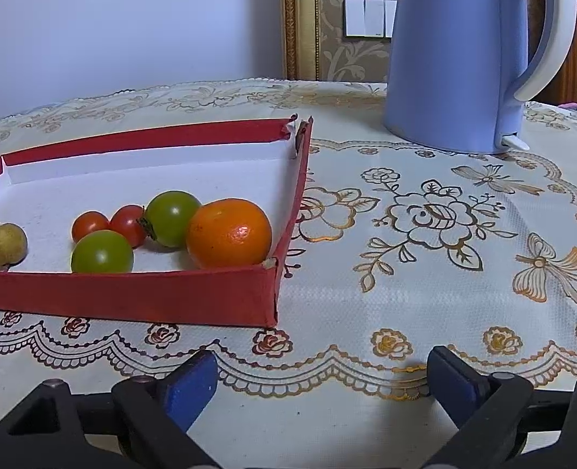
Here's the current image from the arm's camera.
Q: Which of these is closer to the viewer: the surface at (109, 105) or the surface at (451, 121)?
A: surface at (451, 121)
Q: Estimate depth: the surface at (463, 157). Answer in m. Number only.
A: 0.336
Q: The surface at (94, 52) and the surface at (395, 297): which of them is farther from the lens?
A: surface at (94, 52)
Q: Let me know the depth of the surface at (320, 453). Answer in m. Number only.
A: 0.125
